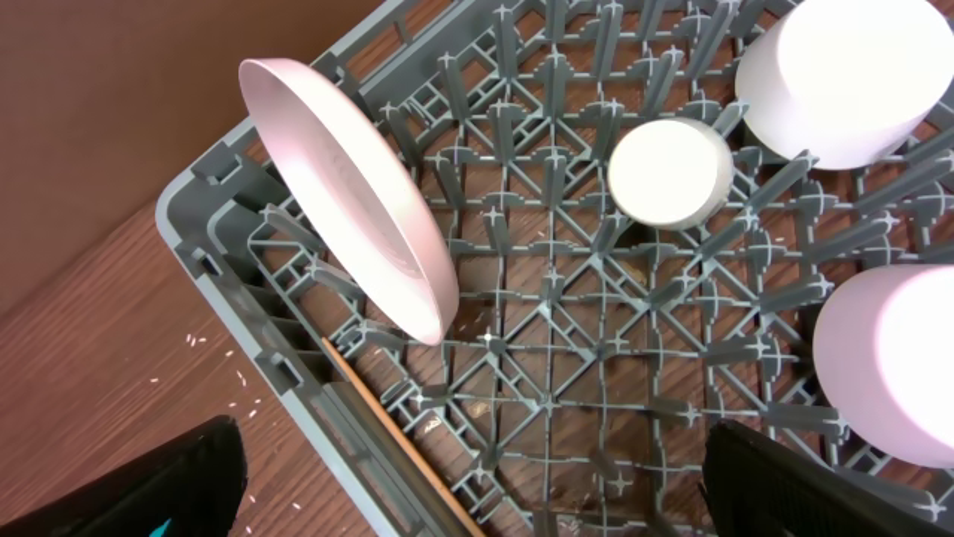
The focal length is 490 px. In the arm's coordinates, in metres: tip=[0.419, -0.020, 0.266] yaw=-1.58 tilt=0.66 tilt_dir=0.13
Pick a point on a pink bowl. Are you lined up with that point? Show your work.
Pink bowl: pixel (895, 358)
Spot straight below the gripper: (513, 395)
Offset right in the image: about 0.204 m
Offset up in the image: about 0.023 m
Image right, in the arm's axes = (cos(yaw), sin(yaw)) = (cos(-1.58), sin(-1.58)) = (-0.009, -1.000)
Image up, in the arm's axes = (-sin(yaw), cos(yaw)) = (1.000, -0.009)
Move = offset right * image right + offset up * image up = 0.204 * (-0.009, -1.000) + 0.023 * (1.000, -0.009) = (0.021, -0.204) m
Target = tip + move = (0.419, -0.020) + (0.021, -0.204) = (0.440, -0.224) m
Distance to move = sqrt(0.021^2 + (-0.204)^2) = 0.205 m
Lined up (within 0.02 m)? 0.205 >= 0.02, so no
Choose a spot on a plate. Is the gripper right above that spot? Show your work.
Plate: pixel (358, 209)
Spot straight below the gripper: (513, 395)
Offset right in the image: about -0.097 m
Offset up in the image: about 0.120 m
Image right, in the arm's axes = (cos(yaw), sin(yaw)) = (cos(-1.58), sin(-1.58)) = (-0.009, -1.000)
Image up, in the arm's axes = (-sin(yaw), cos(yaw)) = (1.000, -0.009)
Move = offset right * image right + offset up * image up = -0.097 * (-0.009, -1.000) + 0.120 * (1.000, -0.009) = (0.121, 0.096) m
Target = tip + move = (0.419, -0.020) + (0.121, 0.096) = (0.540, 0.076) m
Distance to move = sqrt(0.121^2 + 0.096^2) = 0.154 m
Lined up (within 0.02 m)? 0.154 >= 0.02, so no
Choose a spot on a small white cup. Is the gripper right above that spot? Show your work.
Small white cup: pixel (673, 170)
Spot straight below the gripper: (513, 395)
Offset right in the image: about 0.092 m
Offset up in the image: about 0.123 m
Image right, in the arm's axes = (cos(yaw), sin(yaw)) = (cos(-1.58), sin(-1.58)) = (-0.009, -1.000)
Image up, in the arm's axes = (-sin(yaw), cos(yaw)) = (1.000, -0.009)
Move = offset right * image right + offset up * image up = 0.092 * (-0.009, -1.000) + 0.123 * (1.000, -0.009) = (0.122, -0.093) m
Target = tip + move = (0.419, -0.020) + (0.122, -0.093) = (0.541, -0.113) m
Distance to move = sqrt(0.122^2 + (-0.093)^2) = 0.153 m
Lined up (within 0.02 m)? 0.153 >= 0.02, so no
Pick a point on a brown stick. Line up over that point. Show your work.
Brown stick: pixel (403, 439)
Spot straight below the gripper: (513, 395)
Offset right in the image: about -0.078 m
Offset up in the image: about -0.031 m
Image right, in the arm's axes = (cos(yaw), sin(yaw)) = (cos(-1.58), sin(-1.58)) = (-0.009, -1.000)
Image up, in the arm's axes = (-sin(yaw), cos(yaw)) = (1.000, -0.009)
Move = offset right * image right + offset up * image up = -0.078 * (-0.009, -1.000) + (-0.031) * (1.000, -0.009) = (-0.030, 0.078) m
Target = tip + move = (0.419, -0.020) + (-0.030, 0.078) = (0.389, 0.058) m
Distance to move = sqrt((-0.030)^2 + 0.078^2) = 0.084 m
Lined up before the move (within 0.02 m)? 0.084 >= 0.02, so no
